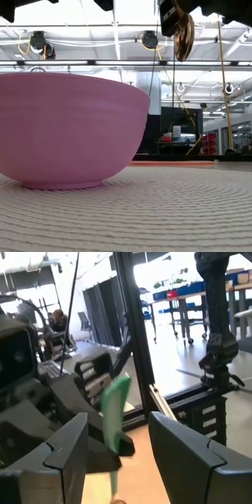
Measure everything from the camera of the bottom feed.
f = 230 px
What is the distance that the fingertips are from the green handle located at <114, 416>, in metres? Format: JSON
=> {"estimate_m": 0.002}
